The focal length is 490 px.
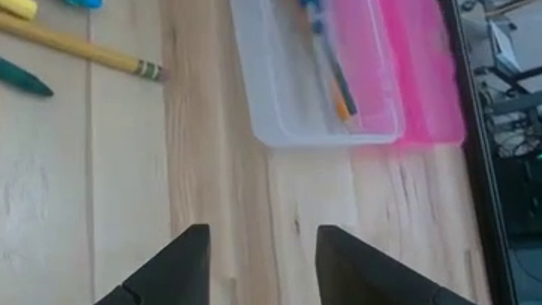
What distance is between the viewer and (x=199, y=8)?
30.3cm

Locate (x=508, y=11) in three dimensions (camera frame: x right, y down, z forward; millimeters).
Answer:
(1531, -920, 3348)

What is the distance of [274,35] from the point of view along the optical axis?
1.150 feet

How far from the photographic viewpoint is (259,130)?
0.303 m

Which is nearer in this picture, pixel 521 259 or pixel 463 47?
pixel 463 47

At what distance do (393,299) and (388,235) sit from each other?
34.5 centimetres

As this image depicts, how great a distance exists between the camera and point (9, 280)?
0.184 m

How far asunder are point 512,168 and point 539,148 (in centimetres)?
16.5

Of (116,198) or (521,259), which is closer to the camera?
(116,198)

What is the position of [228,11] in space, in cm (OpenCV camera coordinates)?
(-2.9, -9.3, 32.1)

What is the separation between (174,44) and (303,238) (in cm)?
14.9

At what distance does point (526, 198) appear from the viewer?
8.658 feet

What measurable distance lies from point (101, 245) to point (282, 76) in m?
0.181

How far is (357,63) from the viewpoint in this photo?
0.393 meters

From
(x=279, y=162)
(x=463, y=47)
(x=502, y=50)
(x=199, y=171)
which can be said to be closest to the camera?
(x=199, y=171)

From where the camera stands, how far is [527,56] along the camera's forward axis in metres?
3.378

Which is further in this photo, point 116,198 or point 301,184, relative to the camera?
point 301,184

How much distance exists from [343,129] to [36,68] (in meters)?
0.233

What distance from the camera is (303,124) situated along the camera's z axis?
34.9 centimetres

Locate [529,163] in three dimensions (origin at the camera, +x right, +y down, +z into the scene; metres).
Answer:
(1.328, 0.060, 2.665)

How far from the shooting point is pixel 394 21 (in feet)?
1.632

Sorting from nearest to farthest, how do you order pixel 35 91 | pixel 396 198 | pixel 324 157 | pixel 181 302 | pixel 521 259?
pixel 181 302, pixel 35 91, pixel 324 157, pixel 396 198, pixel 521 259

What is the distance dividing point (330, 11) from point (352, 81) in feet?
0.205
